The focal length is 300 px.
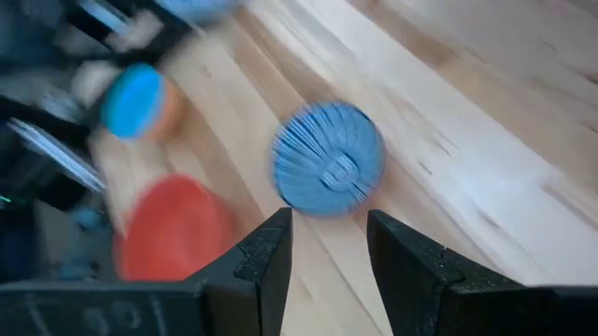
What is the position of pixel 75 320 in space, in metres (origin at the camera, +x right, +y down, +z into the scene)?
(-0.027, 0.018, 0.035)

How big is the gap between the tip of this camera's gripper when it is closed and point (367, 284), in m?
0.23

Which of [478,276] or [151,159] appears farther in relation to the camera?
[151,159]

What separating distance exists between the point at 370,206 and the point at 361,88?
0.481 ft

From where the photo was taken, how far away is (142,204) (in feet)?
1.26

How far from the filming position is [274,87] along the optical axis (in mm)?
428

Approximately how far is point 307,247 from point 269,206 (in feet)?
0.24

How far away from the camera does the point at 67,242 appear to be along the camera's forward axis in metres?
1.47

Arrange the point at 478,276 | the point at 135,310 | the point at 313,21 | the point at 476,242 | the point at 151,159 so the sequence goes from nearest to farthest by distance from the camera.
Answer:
the point at 135,310
the point at 478,276
the point at 476,242
the point at 313,21
the point at 151,159

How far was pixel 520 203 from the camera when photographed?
26.9 centimetres

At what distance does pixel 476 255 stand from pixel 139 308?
0.30 meters

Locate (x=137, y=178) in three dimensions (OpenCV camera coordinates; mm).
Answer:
(-273, 13, 497)

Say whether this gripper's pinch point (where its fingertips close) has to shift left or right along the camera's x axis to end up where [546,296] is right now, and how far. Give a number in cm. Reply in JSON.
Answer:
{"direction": "right", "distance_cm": 2.0}

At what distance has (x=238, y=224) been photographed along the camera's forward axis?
0.39 metres

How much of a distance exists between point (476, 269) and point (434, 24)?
1.200ft

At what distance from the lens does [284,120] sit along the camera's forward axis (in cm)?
40.5

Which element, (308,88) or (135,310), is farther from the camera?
(308,88)

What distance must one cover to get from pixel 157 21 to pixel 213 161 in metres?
0.31

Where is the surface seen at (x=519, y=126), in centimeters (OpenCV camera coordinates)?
(20.8, -4.2, 28.8)

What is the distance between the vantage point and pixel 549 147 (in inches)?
10.72

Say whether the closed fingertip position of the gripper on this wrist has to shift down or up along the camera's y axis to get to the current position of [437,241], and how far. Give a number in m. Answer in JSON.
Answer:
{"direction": "down", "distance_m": 0.050}

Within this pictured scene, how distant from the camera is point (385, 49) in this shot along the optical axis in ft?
1.22

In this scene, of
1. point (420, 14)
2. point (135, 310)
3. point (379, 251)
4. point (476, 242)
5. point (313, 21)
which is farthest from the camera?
point (313, 21)

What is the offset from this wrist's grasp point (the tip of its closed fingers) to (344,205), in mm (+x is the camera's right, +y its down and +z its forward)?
(33, 19, 214)

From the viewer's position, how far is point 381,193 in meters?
0.33

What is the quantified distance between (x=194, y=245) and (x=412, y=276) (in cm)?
37.8

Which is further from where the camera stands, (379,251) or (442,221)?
(442,221)
